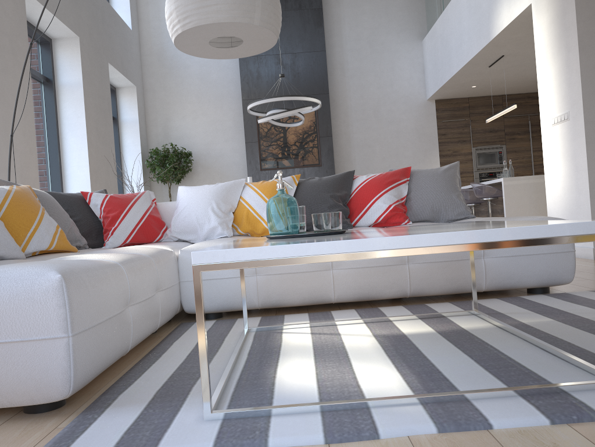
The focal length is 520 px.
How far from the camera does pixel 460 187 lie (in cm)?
361

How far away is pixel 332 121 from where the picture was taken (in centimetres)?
916

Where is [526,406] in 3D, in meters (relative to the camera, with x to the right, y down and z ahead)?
(0.56, 0.44, 1.25)

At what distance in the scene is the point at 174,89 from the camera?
30.0 ft

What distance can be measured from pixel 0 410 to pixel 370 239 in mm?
1238

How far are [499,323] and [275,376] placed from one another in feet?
3.29

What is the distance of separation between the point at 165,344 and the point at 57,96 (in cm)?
522

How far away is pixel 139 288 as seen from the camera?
6.74ft

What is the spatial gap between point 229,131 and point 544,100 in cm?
551

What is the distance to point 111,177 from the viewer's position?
23.5 ft

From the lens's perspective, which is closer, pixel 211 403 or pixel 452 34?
pixel 211 403

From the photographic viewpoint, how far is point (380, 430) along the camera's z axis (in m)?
1.18

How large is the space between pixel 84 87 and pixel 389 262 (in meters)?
5.19

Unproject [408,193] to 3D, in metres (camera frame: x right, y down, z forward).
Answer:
(0.76, -0.20, 3.53)

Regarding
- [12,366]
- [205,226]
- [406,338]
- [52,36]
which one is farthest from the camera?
[52,36]

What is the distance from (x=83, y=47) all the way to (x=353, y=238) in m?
6.27

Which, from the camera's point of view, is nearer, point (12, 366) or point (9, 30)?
point (12, 366)

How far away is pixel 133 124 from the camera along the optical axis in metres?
8.69

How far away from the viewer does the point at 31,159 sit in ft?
16.3

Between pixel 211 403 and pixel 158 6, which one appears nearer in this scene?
pixel 211 403

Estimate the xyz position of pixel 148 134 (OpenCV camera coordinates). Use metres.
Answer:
(-2.64, -1.57, 9.14)

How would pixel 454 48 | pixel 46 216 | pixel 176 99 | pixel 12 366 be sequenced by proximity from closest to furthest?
1. pixel 12 366
2. pixel 46 216
3. pixel 454 48
4. pixel 176 99

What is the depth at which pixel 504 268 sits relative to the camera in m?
2.78
